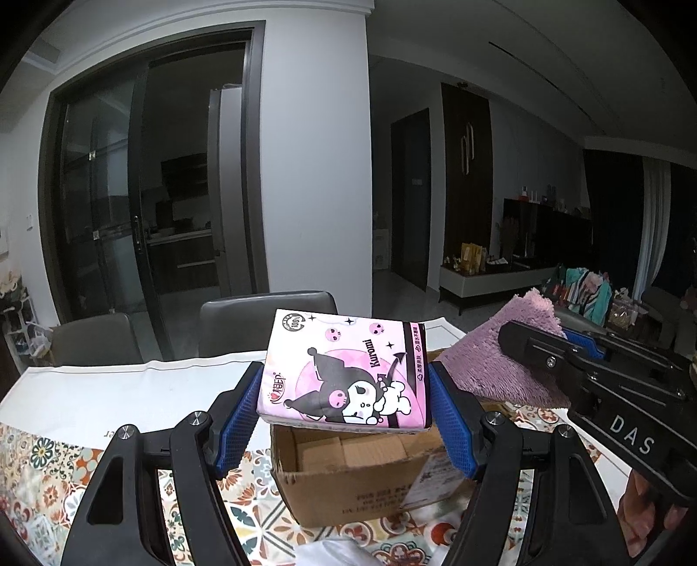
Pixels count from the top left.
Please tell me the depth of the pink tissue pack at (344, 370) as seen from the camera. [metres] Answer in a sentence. In this image, the depth of the pink tissue pack at (344, 370) is roughly 0.101 meters.
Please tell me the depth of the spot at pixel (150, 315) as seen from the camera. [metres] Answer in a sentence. In this image, the depth of the spot at pixel (150, 315) is roughly 1.304 meters.
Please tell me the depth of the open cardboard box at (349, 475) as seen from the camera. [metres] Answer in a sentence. In this image, the depth of the open cardboard box at (349, 475) is roughly 0.178 meters.
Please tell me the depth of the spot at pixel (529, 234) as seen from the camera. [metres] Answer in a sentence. In this image, the depth of the spot at pixel (529, 234) is roughly 2.600 meters.
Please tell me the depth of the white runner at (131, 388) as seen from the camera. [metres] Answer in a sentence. In this image, the depth of the white runner at (131, 388) is roughly 0.432 meters.
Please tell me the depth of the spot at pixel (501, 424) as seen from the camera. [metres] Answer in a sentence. In this image, the depth of the spot at pixel (501, 424) is roughly 0.067 meters.
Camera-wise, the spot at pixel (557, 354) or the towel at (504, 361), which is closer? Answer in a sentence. Between the towel at (504, 361) and the spot at pixel (557, 354), the nearer to the camera turns out to be the spot at pixel (557, 354).
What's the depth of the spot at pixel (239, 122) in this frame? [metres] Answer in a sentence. The range from the camera to the spot at pixel (239, 122) is 1.158 meters.
